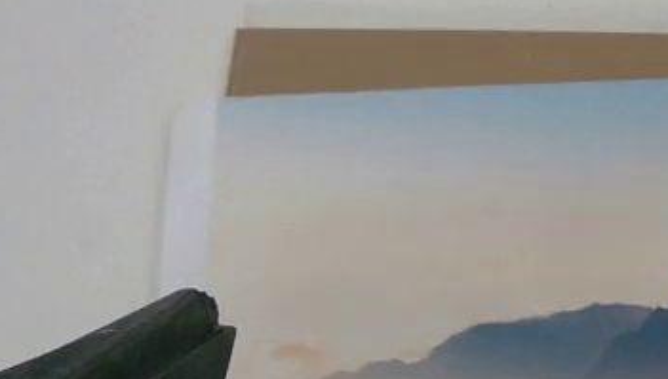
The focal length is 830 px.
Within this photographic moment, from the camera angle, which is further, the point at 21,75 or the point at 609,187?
the point at 21,75

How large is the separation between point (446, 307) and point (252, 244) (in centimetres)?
8.0

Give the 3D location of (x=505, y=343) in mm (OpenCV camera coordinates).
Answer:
(63, 57, 296)

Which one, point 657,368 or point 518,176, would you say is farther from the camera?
point 518,176

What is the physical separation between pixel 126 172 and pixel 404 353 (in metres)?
0.137

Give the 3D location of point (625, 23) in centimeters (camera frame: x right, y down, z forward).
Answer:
(13.1, -7.5, 35.7)

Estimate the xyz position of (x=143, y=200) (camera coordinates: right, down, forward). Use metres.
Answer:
(-0.073, 0.005, 0.347)

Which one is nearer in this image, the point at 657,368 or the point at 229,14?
the point at 657,368

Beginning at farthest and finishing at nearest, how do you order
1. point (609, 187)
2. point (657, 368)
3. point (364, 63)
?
point (364, 63) > point (609, 187) > point (657, 368)

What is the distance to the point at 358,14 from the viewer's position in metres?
0.377

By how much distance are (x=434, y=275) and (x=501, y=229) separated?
0.032 meters

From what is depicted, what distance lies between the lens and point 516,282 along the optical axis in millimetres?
307

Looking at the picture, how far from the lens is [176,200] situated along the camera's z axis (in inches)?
13.57

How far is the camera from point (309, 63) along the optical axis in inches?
14.44

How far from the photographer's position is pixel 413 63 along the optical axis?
0.360 metres

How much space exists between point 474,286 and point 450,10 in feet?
0.438

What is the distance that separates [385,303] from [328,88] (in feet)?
0.331

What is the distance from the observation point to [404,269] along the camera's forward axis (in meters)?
0.316

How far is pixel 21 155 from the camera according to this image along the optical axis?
14.36 inches

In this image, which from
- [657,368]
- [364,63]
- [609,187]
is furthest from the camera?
[364,63]

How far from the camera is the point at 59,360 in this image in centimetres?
11.3

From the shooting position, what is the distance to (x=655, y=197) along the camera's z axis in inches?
12.38

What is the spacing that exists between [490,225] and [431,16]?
107 millimetres
